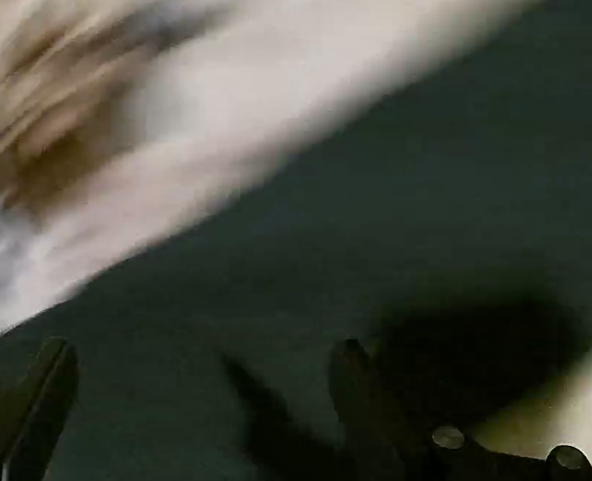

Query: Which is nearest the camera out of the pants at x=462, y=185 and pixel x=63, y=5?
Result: The pants at x=462, y=185.
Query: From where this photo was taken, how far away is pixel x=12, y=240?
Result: 23.6 centimetres.
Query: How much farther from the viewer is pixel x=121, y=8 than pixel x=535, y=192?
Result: 5.8 centimetres.
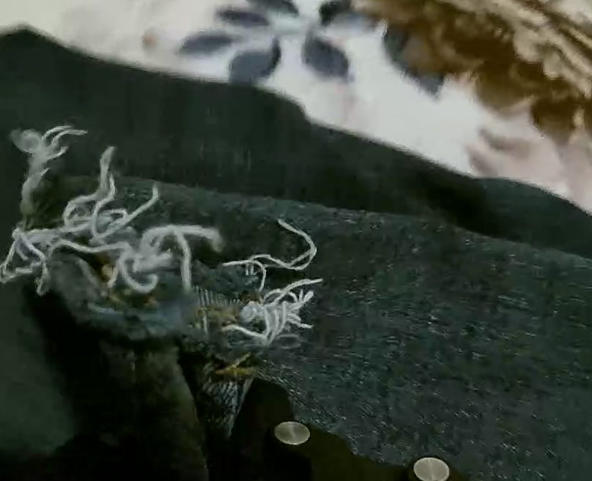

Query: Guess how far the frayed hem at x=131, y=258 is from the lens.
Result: 10.4 centimetres.
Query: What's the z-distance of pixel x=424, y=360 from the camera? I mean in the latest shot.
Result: 10.5 centimetres.
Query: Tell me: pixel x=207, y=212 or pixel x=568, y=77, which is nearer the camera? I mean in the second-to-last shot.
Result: Pixel x=568, y=77.
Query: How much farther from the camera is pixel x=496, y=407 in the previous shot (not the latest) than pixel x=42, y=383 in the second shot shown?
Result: 3.4 centimetres.
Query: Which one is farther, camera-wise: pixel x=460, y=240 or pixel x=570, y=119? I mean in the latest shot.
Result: Pixel x=570, y=119.
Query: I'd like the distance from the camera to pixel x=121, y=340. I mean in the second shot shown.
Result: 10.3 centimetres.
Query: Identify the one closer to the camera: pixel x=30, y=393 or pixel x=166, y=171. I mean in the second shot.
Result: Pixel x=30, y=393.
